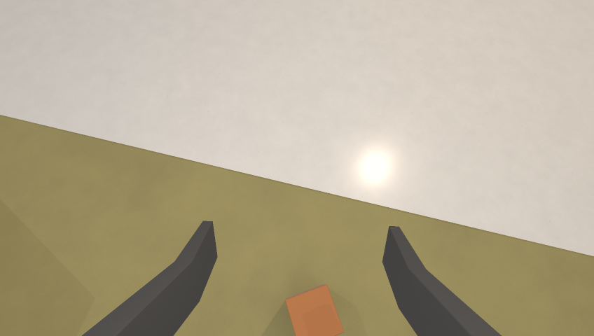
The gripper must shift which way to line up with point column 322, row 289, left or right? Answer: Pretty sure it's right.
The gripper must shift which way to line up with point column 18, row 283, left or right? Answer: Pretty sure it's left.
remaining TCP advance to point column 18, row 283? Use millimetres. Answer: About 44mm.
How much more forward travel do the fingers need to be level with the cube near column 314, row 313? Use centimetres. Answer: 1.7cm along the approach axis.
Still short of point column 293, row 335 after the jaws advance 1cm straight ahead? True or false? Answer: True
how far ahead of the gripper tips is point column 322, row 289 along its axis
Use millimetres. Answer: Point column 322, row 289 is 28mm ahead.
